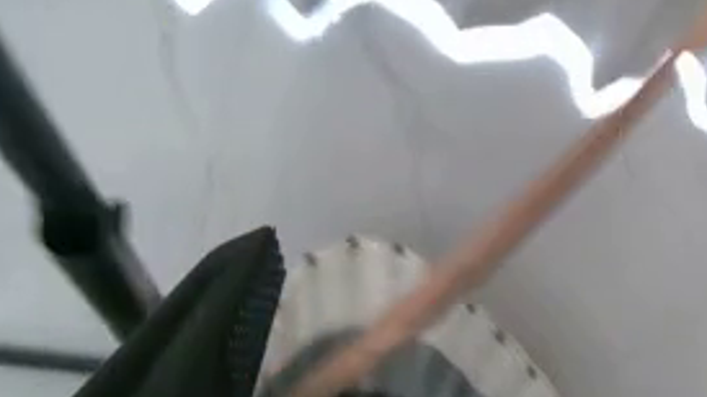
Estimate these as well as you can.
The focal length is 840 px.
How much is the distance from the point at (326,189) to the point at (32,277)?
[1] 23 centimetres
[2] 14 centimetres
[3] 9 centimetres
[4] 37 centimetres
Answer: 4
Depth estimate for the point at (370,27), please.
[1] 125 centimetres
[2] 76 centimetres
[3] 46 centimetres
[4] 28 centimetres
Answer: 1
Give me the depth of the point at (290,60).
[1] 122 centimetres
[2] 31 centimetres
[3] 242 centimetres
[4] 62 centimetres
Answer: 1
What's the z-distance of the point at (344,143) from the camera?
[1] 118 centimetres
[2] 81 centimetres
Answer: 1
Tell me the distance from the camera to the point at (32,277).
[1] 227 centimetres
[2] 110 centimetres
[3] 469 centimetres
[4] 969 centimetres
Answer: 2
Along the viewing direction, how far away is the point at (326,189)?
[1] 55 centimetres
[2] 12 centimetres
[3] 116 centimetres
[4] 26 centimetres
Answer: 3
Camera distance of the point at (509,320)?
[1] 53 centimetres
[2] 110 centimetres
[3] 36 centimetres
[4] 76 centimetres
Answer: 2
